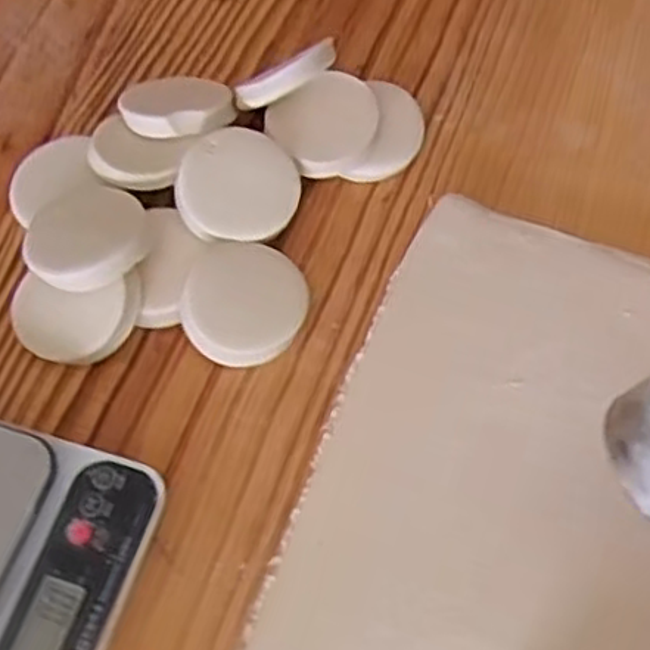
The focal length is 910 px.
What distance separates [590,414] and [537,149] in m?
0.190

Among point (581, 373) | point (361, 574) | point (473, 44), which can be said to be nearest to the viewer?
point (361, 574)

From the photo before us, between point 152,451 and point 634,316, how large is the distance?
11.49 inches

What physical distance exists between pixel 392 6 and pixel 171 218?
0.238 meters

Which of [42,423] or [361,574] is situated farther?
[42,423]

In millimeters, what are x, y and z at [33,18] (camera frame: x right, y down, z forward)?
(-205, -216, 652)

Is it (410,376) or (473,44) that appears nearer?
(410,376)

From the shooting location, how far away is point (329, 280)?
572mm

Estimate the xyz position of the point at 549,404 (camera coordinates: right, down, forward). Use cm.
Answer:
(12.8, 4.6, 51.9)

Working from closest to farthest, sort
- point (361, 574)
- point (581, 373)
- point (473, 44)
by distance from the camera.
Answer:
point (361, 574) → point (581, 373) → point (473, 44)

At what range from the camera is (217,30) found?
65.4 cm

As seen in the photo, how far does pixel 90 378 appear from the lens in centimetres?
54.4

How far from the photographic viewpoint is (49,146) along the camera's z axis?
584mm

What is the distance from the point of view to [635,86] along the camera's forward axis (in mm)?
619

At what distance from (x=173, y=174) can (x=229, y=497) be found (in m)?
0.198

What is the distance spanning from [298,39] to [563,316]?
28.0cm

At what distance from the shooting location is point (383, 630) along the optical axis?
1.529 ft

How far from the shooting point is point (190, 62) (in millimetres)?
644

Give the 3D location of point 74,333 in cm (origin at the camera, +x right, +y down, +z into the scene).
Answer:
(-14.3, 0.5, 53.2)

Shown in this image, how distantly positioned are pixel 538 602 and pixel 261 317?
22.2 cm

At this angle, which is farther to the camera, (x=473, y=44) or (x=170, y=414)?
(x=473, y=44)

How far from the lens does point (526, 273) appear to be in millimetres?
553

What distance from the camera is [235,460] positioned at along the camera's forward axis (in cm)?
52.2
